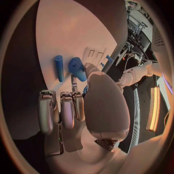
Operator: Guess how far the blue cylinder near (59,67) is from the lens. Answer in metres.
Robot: Roughly 0.079 metres
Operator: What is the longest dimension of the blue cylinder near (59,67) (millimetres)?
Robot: Roughly 48 millimetres
